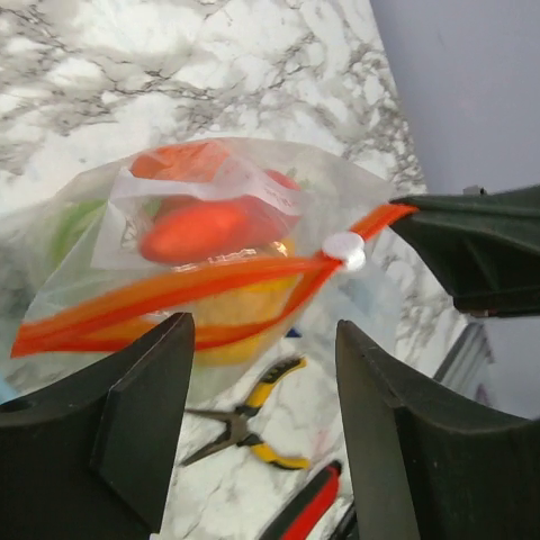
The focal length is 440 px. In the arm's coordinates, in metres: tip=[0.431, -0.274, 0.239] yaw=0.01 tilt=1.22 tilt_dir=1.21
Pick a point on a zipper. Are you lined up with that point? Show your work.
Zipper: at (177, 286)
Where the gripper would land if lowered straight down: (209, 334)
Error right in the picture ≈ -0.021 m
Error up in the picture ≈ 0.015 m
Picture right, in the arm's axes = (cos(yaw), sin(yaw)) = (cos(0.01), sin(0.01)) = (1.000, 0.010)
Picture up, in the arm's axes = (-sin(yaw), cos(yaw)) = (-0.010, 1.000)
Move = error right × picture right + error up × picture up = -0.021 × (1.000, 0.010) + 0.015 × (-0.010, 1.000) = (-0.021, 0.015) m
Target = tip + move = (0.431, -0.274) + (-0.021, 0.015) = (0.410, -0.259) m
Distance to move = √((-0.021)² + 0.015²) = 0.026 m
Lined up (within 0.02 m)? 0.026 ≥ 0.02, so no
